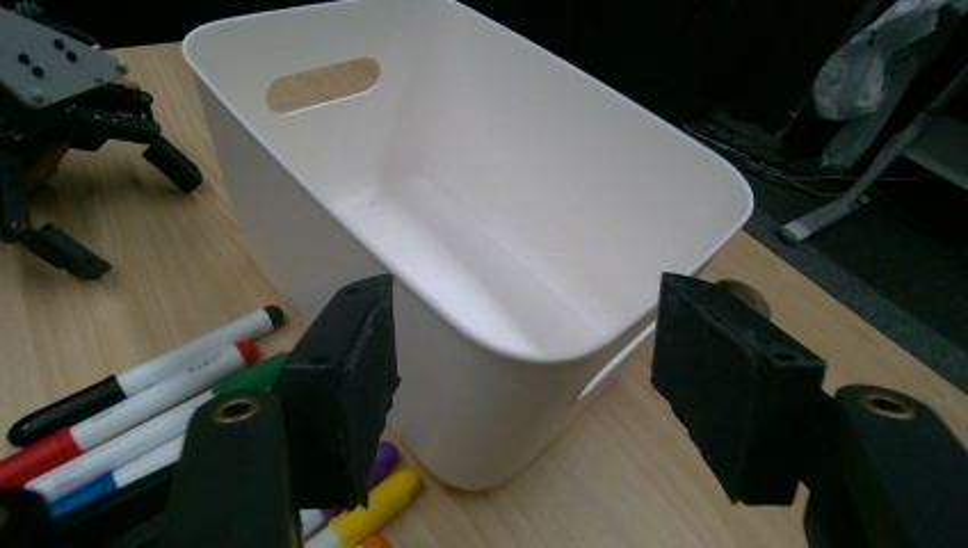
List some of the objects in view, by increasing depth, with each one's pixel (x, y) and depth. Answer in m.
red marker: [65, 444], 0.233 m
blue marker: [170, 453], 0.240 m
black marker: [71, 409], 0.244 m
yellow marker: [398, 489], 0.246 m
green marker: [174, 423], 0.250 m
purple marker: [386, 457], 0.256 m
white plastic bin: [528, 215], 0.369 m
clear plastic bag: [861, 83], 1.232 m

